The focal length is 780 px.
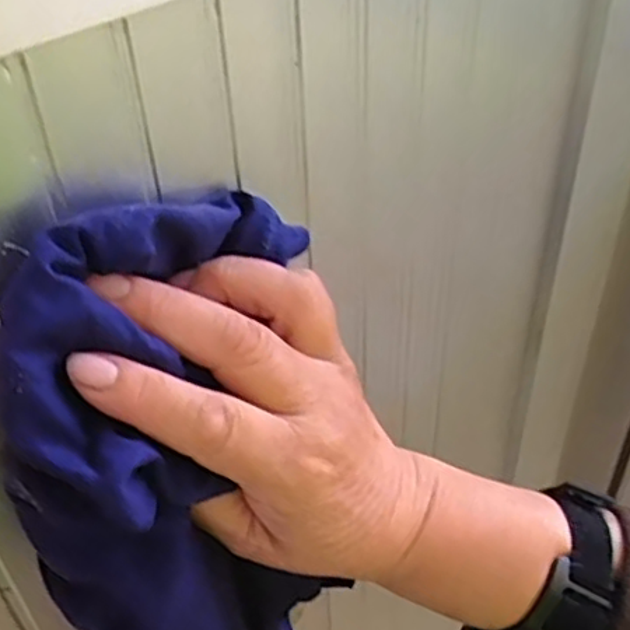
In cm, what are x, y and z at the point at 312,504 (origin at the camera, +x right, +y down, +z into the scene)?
(-0.1, 6.1, 24.8)

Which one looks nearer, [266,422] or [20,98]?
[20,98]

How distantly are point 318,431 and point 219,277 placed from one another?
58 mm

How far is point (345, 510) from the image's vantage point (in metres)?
0.258

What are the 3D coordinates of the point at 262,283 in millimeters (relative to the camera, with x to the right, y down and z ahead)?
(-17, -10, 248)

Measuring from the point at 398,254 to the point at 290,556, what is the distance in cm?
15.5

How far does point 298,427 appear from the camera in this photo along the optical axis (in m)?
0.241

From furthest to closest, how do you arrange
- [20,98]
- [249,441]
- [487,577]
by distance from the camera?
[487,577] → [249,441] → [20,98]

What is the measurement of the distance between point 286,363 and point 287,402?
0.040 feet

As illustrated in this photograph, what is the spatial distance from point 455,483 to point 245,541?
0.091 meters

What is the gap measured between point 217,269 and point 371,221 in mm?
106

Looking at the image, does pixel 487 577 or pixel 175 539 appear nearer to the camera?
pixel 175 539

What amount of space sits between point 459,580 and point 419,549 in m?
0.021

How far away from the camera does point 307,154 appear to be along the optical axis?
287mm

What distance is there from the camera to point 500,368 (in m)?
0.493

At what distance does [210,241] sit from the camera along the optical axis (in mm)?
249

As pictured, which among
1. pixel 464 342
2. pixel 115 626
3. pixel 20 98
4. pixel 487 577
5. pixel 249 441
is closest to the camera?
pixel 20 98

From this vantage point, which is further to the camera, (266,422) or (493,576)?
(493,576)

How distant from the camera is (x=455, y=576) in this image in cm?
28.8

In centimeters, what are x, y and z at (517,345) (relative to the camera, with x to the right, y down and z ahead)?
(12.5, 1.9, 49.0)

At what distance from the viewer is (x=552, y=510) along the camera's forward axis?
31.0cm

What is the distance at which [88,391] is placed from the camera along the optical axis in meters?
0.213

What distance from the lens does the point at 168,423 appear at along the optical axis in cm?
21.6
